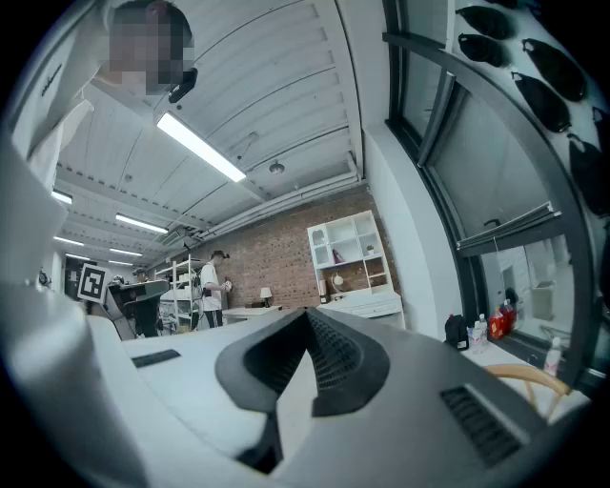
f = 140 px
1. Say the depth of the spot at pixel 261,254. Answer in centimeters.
274.1 centimeters
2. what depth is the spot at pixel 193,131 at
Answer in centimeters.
94.4 centimeters
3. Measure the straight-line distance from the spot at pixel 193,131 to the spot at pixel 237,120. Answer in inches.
20.5 inches
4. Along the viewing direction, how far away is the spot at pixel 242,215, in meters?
2.559 meters
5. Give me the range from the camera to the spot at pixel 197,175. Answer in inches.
70.8 inches
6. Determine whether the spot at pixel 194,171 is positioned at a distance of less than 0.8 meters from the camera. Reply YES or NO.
NO
